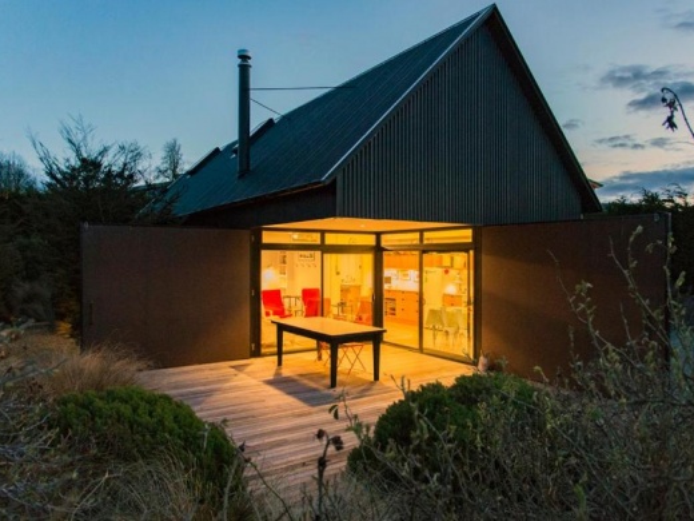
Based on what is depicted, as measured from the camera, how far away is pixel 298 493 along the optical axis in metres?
4.16

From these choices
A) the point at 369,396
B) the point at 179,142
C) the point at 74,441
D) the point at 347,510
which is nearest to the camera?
the point at 347,510

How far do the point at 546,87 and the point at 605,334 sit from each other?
20.1 feet

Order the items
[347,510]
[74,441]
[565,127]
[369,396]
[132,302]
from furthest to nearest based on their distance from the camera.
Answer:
[565,127]
[132,302]
[369,396]
[74,441]
[347,510]

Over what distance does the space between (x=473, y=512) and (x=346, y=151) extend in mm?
6446

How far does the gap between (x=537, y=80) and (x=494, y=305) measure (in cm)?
465

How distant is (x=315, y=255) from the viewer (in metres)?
11.1

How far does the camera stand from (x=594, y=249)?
7.52 meters

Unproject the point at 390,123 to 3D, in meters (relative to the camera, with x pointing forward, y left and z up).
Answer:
(8.39, -0.72, 2.28)

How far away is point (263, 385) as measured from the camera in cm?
818

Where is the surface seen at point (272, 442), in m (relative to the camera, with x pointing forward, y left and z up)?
(5.56, 0.81, -2.00)

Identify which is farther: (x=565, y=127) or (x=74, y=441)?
(x=565, y=127)

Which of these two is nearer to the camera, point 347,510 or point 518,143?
point 347,510

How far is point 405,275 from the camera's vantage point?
11068mm

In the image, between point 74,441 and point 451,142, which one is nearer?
point 74,441

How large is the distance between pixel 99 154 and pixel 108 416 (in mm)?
8909

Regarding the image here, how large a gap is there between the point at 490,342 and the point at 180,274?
5.91 meters

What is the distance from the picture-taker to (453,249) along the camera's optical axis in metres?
9.89

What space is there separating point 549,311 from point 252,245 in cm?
583

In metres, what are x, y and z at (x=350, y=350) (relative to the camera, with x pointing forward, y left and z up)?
(10.58, -0.07, -1.89)

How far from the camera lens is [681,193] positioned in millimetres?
12565

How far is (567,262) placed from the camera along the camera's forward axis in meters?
7.90

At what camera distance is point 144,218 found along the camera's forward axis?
1129 cm
